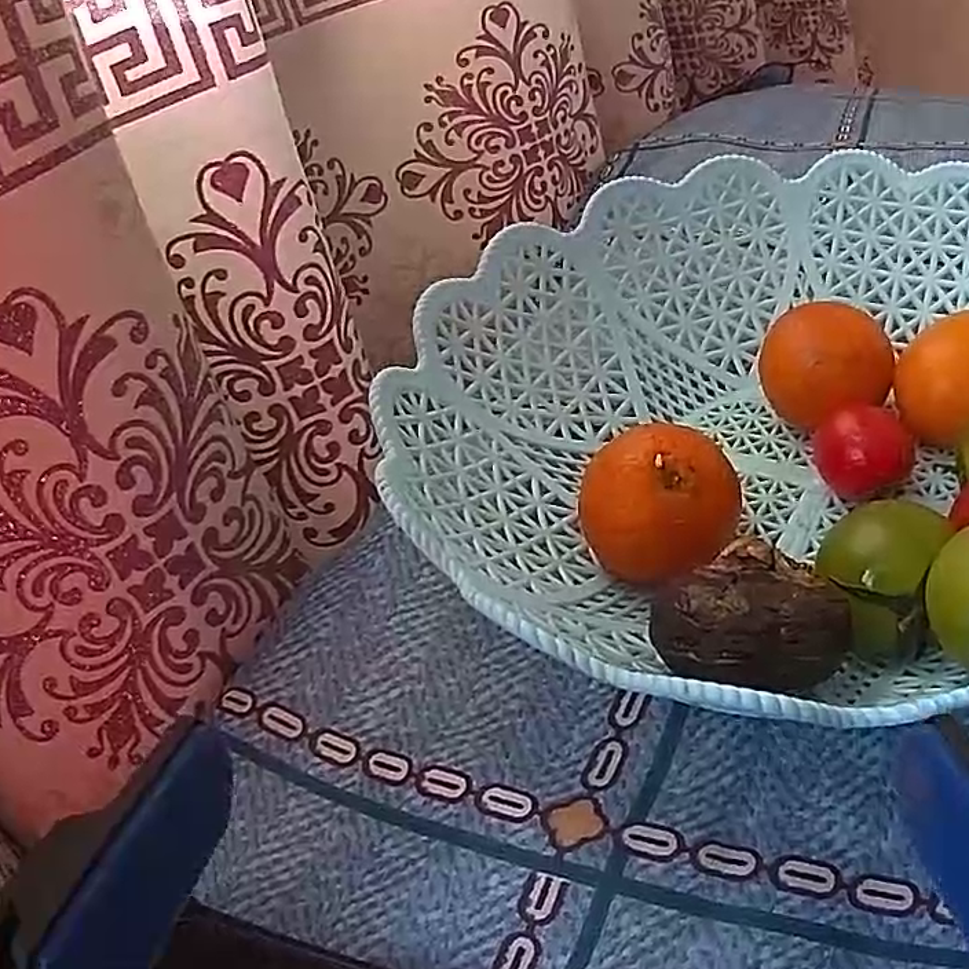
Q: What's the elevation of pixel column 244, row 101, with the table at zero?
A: Approximately 12.3 cm
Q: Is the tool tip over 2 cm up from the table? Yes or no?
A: Yes
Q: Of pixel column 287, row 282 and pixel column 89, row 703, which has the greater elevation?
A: Pixel column 287, row 282
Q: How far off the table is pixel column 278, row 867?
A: Approximately 0.0 cm
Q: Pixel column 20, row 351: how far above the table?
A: Approximately 10.3 cm
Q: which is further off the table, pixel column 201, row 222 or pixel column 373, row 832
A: Pixel column 201, row 222
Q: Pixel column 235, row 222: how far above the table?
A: Approximately 9.1 cm
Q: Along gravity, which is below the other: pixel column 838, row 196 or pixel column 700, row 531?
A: Pixel column 700, row 531
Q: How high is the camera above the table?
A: Approximately 15.4 cm
